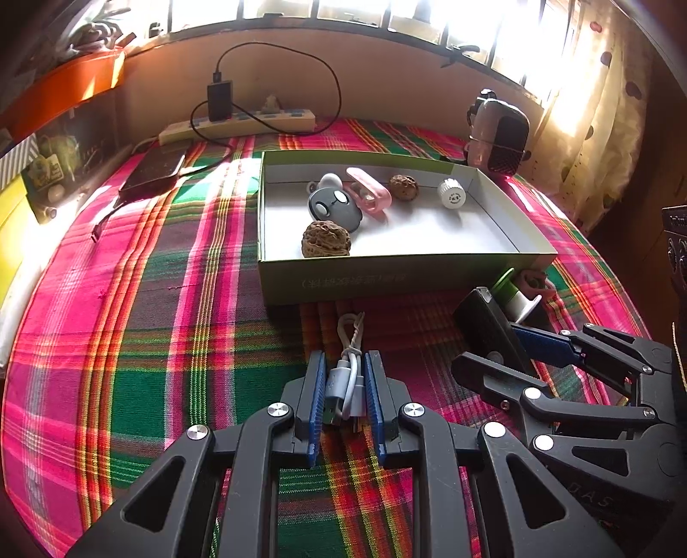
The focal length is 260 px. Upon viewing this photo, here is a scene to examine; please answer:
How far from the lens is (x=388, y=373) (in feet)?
0.428

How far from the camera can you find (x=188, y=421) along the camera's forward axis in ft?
0.323

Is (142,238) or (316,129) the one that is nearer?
(142,238)

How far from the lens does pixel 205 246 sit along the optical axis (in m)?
0.172

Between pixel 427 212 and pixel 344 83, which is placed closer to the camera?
pixel 427 212

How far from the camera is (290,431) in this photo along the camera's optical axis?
0.238 ft

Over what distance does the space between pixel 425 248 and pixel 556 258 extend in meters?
0.194

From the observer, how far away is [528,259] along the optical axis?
0.167 meters

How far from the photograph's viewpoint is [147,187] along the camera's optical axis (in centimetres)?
20.5

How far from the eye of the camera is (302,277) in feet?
0.429

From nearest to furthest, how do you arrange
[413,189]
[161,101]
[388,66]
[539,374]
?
[539,374]
[413,189]
[161,101]
[388,66]

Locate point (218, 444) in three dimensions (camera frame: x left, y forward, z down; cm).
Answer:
(3.8, 6.5, 4.7)

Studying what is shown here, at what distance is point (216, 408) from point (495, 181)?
1.516 feet

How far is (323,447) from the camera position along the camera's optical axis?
0.103m

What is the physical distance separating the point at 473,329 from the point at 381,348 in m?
0.056

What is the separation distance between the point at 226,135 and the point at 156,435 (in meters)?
0.398

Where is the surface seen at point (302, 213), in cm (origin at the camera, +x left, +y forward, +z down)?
(3.3, 20.4, -6.2)

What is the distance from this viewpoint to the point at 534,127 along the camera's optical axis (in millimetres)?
516

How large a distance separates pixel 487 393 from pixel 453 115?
629 mm

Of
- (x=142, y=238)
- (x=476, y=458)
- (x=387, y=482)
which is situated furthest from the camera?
(x=142, y=238)

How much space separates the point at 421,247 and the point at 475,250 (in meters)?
0.056

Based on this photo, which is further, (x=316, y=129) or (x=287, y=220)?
(x=316, y=129)

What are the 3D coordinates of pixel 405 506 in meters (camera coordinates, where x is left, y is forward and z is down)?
(-0.027, 0.087, 0.096)
